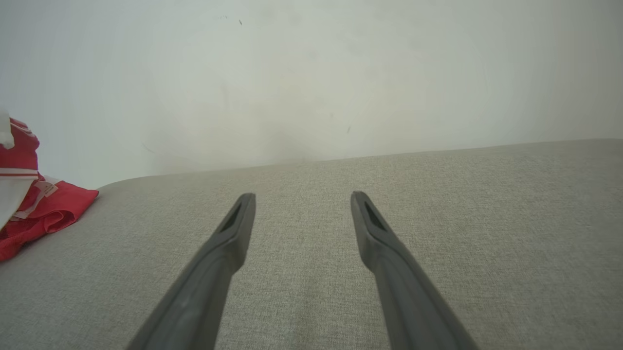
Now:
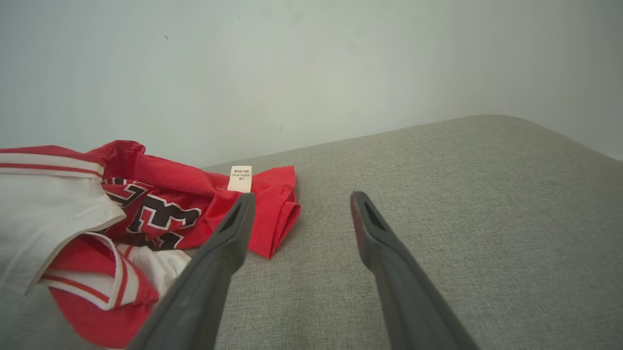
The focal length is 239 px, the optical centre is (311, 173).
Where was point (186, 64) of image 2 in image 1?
[257, 54]
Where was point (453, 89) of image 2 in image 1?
[573, 100]
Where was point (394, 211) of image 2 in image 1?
[542, 273]
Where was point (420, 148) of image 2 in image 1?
[553, 177]
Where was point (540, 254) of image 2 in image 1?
out of view
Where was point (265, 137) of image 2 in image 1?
[330, 138]
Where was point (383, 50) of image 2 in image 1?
[489, 46]
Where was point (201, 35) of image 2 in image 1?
[276, 23]
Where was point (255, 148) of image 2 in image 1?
[317, 149]
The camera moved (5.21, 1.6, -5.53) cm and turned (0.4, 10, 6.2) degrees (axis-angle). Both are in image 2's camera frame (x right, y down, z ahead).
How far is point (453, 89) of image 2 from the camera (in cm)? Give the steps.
In image 1: (573, 100)
Lens distortion: too large to triangulate
Estimated depth ~ 52.0 cm
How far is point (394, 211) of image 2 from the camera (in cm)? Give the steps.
In image 1: (542, 273)
Lens distortion: too large to triangulate
Estimated depth ~ 23.5 cm
